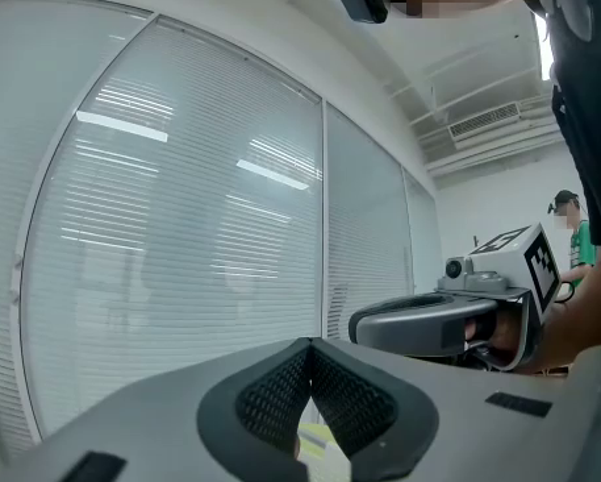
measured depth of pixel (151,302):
49.6 centimetres
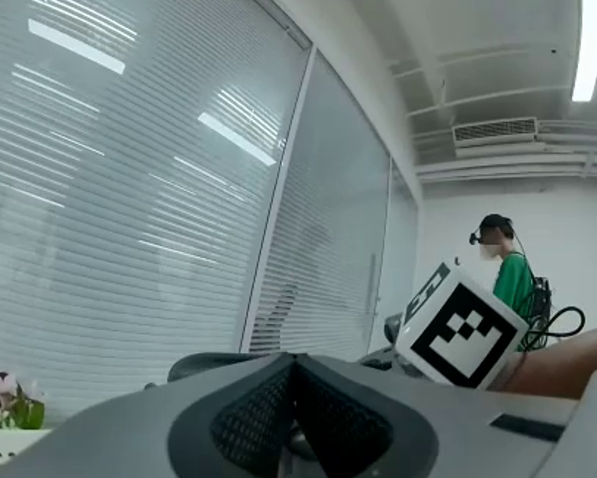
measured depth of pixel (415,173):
237.7 centimetres
